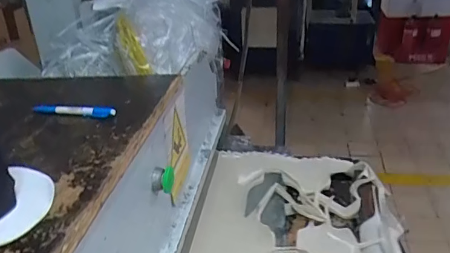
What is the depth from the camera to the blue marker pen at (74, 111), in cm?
62.8
